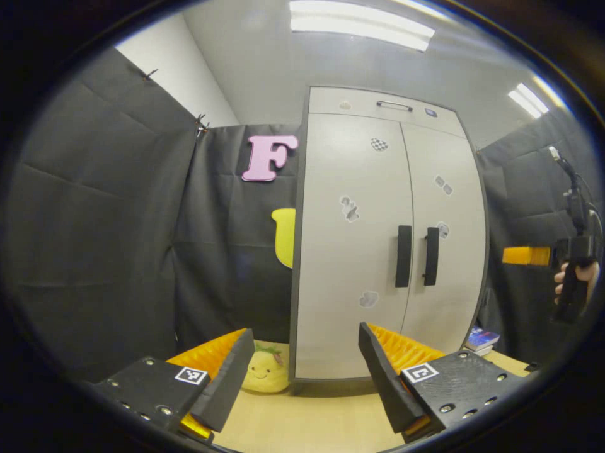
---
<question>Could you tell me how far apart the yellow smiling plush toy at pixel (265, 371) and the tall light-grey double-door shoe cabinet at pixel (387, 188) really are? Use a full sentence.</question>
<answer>The direct distance between the yellow smiling plush toy at pixel (265, 371) and the tall light-grey double-door shoe cabinet at pixel (387, 188) works out to 0.699 meters.</answer>
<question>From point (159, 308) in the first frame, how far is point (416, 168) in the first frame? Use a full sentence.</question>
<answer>A string stretched from point (159, 308) in the first frame to point (416, 168) in the first frame would measure 1.175 meters.</answer>
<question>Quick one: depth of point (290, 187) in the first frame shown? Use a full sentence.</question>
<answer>Looking through the camera, point (290, 187) in the first frame shown is about 1.085 meters away.</answer>
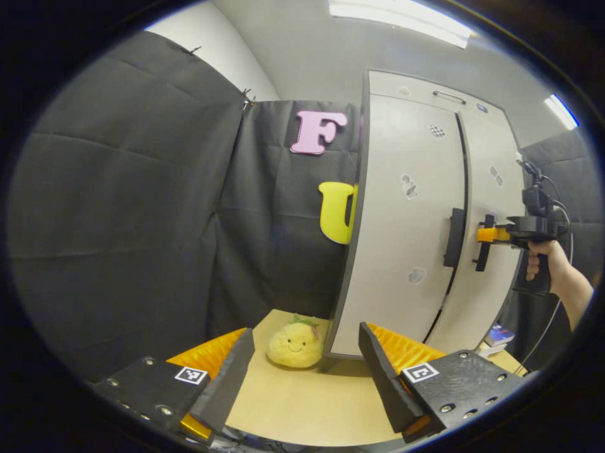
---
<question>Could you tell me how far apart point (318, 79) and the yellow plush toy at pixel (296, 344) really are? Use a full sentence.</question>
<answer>Going straight from point (318, 79) to the yellow plush toy at pixel (296, 344) covers 2.942 meters.</answer>
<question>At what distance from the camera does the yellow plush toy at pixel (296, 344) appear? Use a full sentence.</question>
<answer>The image puts the yellow plush toy at pixel (296, 344) at a depth of 0.538 meters.</answer>
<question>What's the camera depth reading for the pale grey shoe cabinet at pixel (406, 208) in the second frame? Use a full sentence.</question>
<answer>The camera depth at the pale grey shoe cabinet at pixel (406, 208) in the second frame is 0.432 meters.</answer>
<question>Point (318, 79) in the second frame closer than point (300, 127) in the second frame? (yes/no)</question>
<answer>no</answer>
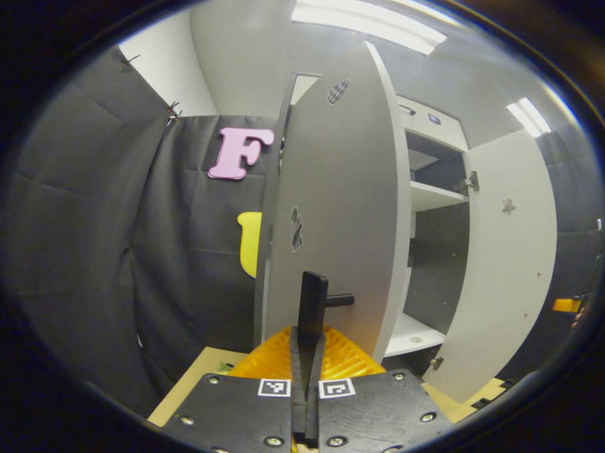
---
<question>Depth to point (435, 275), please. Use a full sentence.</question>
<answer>Seen from the camera, point (435, 275) lies at a depth of 0.539 meters.</answer>
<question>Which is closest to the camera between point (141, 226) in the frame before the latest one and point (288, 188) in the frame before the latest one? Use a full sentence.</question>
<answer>Looking at point (141, 226) in the frame before the latest one and point (288, 188) in the frame before the latest one, what sits nearer the lens is point (141, 226) in the frame before the latest one.</answer>
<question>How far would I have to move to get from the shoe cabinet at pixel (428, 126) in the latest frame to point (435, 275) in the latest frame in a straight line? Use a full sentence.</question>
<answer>Between the shoe cabinet at pixel (428, 126) in the latest frame and point (435, 275) in the latest frame, the distance is 0.515 meters.</answer>
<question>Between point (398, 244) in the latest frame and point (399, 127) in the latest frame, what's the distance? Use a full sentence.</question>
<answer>A straight line from point (398, 244) in the latest frame to point (399, 127) in the latest frame would be 0.101 meters long.</answer>
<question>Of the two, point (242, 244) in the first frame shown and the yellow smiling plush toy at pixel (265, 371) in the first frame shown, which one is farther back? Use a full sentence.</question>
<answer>Of point (242, 244) in the first frame shown and the yellow smiling plush toy at pixel (265, 371) in the first frame shown, the more remote from the camera is point (242, 244) in the first frame shown.</answer>
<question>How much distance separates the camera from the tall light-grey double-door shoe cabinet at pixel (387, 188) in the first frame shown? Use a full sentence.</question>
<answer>The tall light-grey double-door shoe cabinet at pixel (387, 188) in the first frame shown sits 0.456 meters from the camera.</answer>
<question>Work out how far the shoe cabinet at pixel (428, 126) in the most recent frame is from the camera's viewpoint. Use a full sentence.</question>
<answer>The distance between the lens and the shoe cabinet at pixel (428, 126) in the most recent frame is 0.387 meters.</answer>
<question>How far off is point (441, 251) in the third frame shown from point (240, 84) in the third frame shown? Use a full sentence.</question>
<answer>A straight line from point (240, 84) in the third frame shown to point (441, 251) in the third frame shown would be 2.668 meters long.</answer>
